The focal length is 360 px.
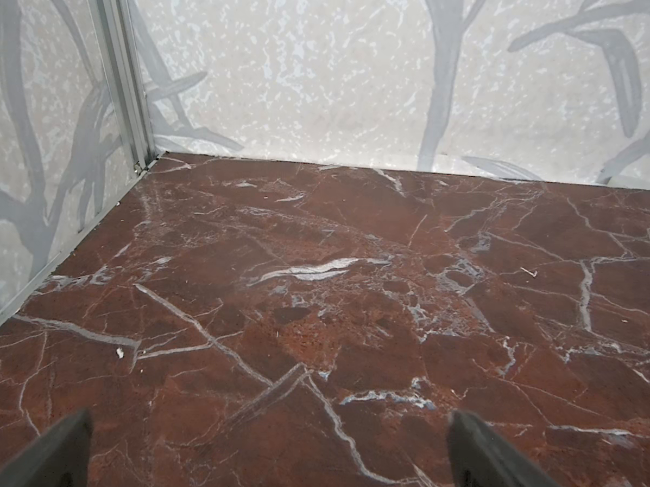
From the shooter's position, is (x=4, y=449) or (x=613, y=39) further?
(x=613, y=39)

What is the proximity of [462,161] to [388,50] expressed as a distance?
0.531 ft

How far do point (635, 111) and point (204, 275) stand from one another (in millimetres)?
487

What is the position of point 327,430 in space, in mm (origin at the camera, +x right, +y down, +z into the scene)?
(0, 99, 214)

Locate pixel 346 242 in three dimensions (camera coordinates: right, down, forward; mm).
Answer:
(17, -2, 346)

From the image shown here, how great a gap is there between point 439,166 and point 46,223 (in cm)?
46.9

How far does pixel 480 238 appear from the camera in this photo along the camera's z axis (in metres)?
0.366

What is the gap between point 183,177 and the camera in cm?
41.3

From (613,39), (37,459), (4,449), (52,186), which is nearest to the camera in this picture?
(37,459)

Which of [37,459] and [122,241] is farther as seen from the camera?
[122,241]

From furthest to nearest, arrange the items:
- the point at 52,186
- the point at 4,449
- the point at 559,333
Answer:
the point at 52,186
the point at 559,333
the point at 4,449

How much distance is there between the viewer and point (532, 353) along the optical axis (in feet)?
0.895

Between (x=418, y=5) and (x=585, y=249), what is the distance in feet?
0.899

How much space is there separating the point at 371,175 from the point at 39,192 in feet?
1.192

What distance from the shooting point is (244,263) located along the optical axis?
0.311 metres

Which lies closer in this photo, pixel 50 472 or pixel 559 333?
pixel 50 472

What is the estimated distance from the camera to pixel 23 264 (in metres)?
0.322

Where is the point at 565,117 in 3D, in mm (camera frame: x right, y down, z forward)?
(265, -135, 458)

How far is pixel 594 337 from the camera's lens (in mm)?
289

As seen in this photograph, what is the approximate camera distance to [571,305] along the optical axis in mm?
310

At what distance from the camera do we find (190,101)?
458mm

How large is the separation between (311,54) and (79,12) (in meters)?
0.265

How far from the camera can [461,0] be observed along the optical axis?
39.5 cm
